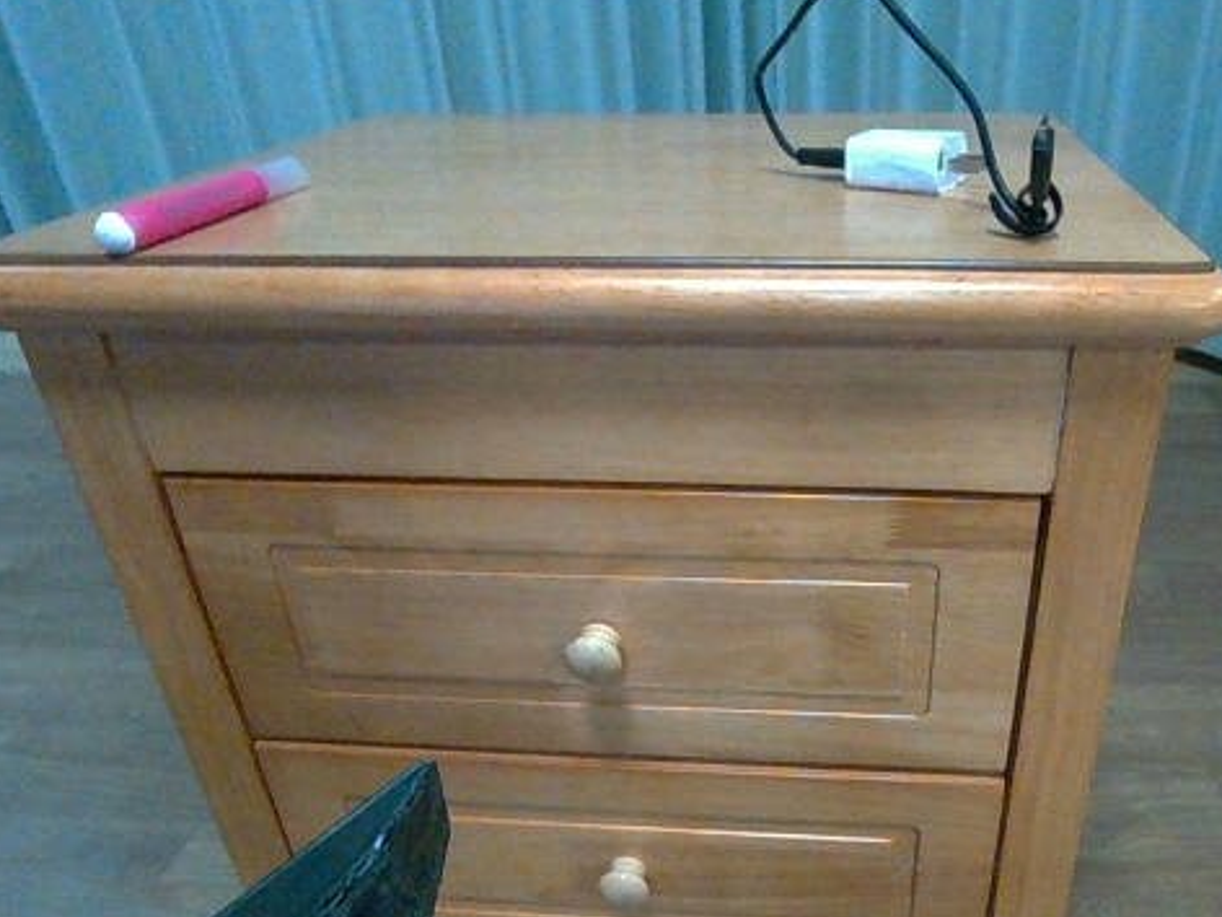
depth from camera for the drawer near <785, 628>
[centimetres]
44.3 centimetres
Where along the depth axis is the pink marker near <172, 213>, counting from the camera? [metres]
0.393 metres
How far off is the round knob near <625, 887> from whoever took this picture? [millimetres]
514 millimetres
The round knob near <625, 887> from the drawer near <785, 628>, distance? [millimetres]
171 millimetres
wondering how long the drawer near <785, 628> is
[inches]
14.1 inches
